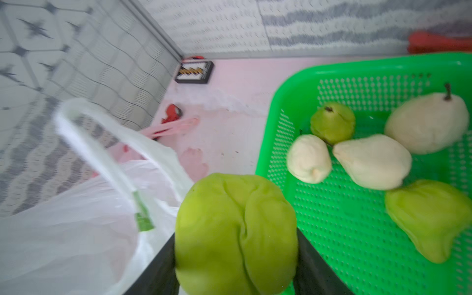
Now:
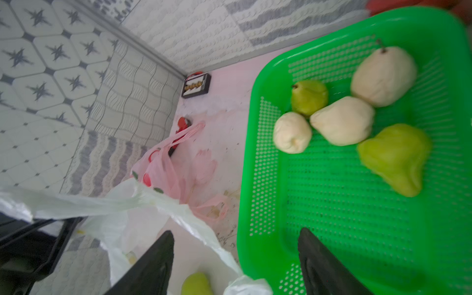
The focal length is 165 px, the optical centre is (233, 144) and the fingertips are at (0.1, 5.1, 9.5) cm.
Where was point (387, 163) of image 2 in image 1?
[426, 226]
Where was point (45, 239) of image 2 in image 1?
out of view
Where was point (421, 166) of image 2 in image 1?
[456, 234]
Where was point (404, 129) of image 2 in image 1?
[453, 193]
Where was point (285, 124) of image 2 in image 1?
[308, 149]
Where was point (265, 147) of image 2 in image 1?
[276, 169]
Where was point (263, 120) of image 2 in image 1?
[279, 136]
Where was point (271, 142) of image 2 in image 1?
[282, 163]
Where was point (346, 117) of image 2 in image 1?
[385, 162]
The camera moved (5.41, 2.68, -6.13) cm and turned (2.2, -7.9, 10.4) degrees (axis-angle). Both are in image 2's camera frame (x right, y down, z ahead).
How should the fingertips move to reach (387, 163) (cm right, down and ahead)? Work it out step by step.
Match in image 1: (426, 226)
Lens distortion: small
Corrected for the turn = (426, 226) rotated by (-2.2, 7.9, -10.4) degrees = (512, 205)
Shift in x = 512 - 387 = 125 px
Pixels from centre = 512 - 233 = 279 px
Depth = (focal length * move right - pixels from centre * move ahead) / shift = (165 * 5.41 - 279 * (-6.13)) / 125 = (892.65 - (-1710.27)) / 125 = 2602.92 / 125 = 20.8 cm
Right of the camera = (x - centre x) * depth / focal length = (387 - 233) * 20.8 / 165 = 19.4 cm
Down from the camera = (y - centre y) * depth / focal length = (163 - 144) * 20.8 / 165 = 2.4 cm
From the fingertips = (right, down, depth) - fingertips = (19.4, 2.4, 20.8) - (0.1, 5.1, 9.5) = (19.3, -2.7, 11.3) cm
Between the fingers? no
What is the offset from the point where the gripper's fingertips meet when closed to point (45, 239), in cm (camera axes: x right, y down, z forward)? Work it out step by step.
Match in image 1: out of view, so can't triangulate
Depth by eye ≈ 16.4 cm
Right of the camera ≈ -18.7 cm
Down from the camera ≈ 8.8 cm
From the fingertips = (right, down, depth) - fingertips = (-18.7, 8.8, 16.4) - (0.1, 5.1, 9.5) = (-18.8, 3.7, 6.9) cm
Between the fingers? no
